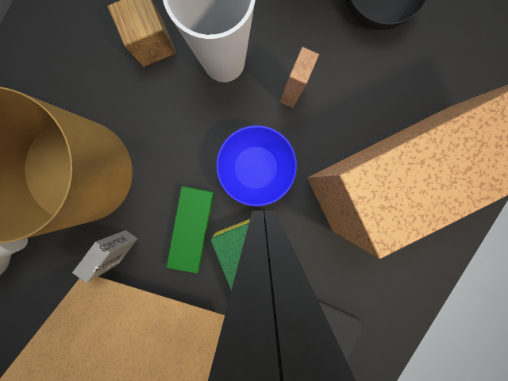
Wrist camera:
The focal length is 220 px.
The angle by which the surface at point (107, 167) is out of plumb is 0 degrees.
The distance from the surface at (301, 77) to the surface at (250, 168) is 109 mm.
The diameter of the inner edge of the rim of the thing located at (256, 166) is 82 mm.
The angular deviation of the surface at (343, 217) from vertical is 0 degrees.
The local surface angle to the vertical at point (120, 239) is 0 degrees.
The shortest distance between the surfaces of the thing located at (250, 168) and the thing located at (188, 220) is 21 mm.
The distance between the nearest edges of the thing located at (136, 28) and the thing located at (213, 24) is 27 mm.
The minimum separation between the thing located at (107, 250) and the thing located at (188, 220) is 44 mm.
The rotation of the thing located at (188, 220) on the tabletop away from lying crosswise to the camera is 79 degrees.
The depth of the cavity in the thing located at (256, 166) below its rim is 27 mm.
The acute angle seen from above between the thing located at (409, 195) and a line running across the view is 26 degrees.
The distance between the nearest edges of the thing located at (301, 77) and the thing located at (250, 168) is 42 mm.
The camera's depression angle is 88 degrees.
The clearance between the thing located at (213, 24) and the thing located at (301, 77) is 48 mm.
